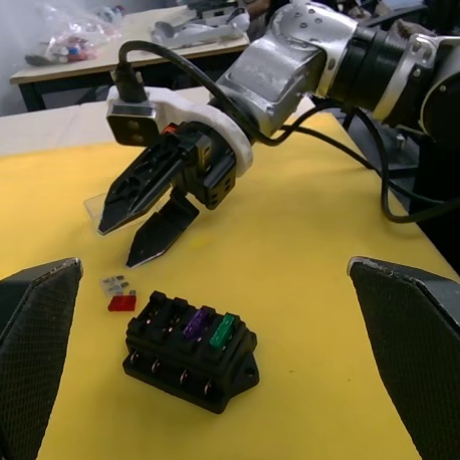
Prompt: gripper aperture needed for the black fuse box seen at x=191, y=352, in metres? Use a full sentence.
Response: The black fuse box seen at x=191, y=352 is approximately 0.049 metres in width.

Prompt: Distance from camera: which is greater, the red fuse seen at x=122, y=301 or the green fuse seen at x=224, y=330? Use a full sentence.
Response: Of the pair the red fuse seen at x=122, y=301 and the green fuse seen at x=224, y=330, the one farther out is the red fuse.

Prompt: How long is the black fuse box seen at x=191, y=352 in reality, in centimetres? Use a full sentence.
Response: In real life, the black fuse box seen at x=191, y=352 is about 7.4 centimetres long.

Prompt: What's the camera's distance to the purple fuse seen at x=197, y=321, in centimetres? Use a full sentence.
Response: The camera is separated from the purple fuse seen at x=197, y=321 by 20.9 centimetres.

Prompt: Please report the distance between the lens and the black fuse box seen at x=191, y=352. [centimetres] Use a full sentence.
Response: From the viewpoint of this photo, the black fuse box seen at x=191, y=352 is 20.1 centimetres away.

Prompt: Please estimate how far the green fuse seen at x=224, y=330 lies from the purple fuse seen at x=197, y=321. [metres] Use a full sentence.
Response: The estimated distance from the purple fuse seen at x=197, y=321 to the green fuse seen at x=224, y=330 is 0.016 metres.

